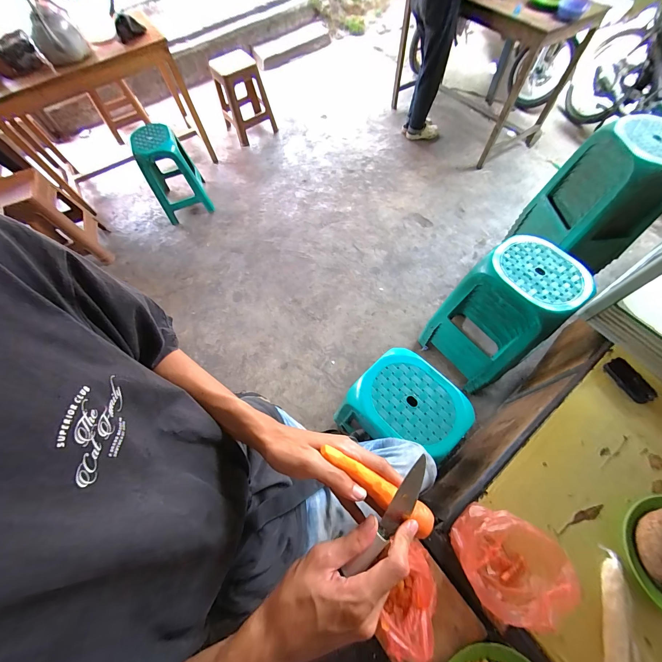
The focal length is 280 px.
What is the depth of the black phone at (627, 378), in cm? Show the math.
Opposite edges: (610, 359), (650, 402)
Physical size across the line of sight ≈ 14.1 cm
Size in pixels = √((650 - 610)² + (402 - 359)²) = 59 px
Distance from the camera = focal length × physical size / size in pixels = 280 × 14.1 / 59 = 66.9 cm
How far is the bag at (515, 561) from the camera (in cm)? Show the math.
Opposite edges: (461, 515), (564, 617)
Physical size across the line of sight ≈ 26.3 cm
Size in pixels = √((564 - 461)² + (617 - 515)²) = 145 px
Distance from the camera = focal length × physical size / size in pixels = 280 × 26.3 / 145 = 50.8 cm
